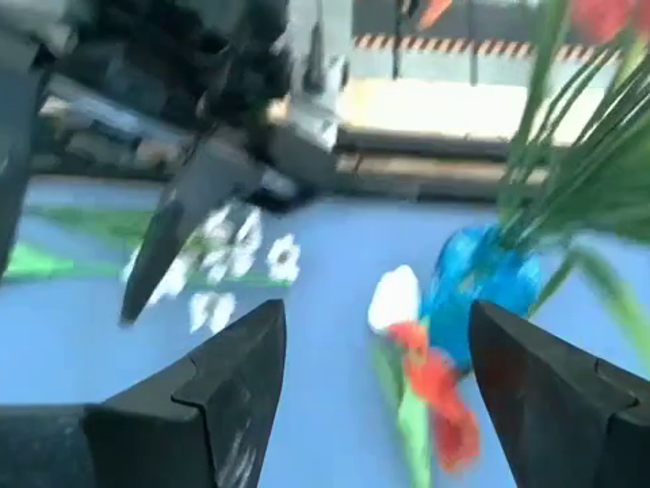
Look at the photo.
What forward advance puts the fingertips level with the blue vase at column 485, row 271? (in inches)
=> ~5.1 in
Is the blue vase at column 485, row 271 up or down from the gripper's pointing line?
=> down
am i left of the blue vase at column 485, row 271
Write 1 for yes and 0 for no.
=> 1
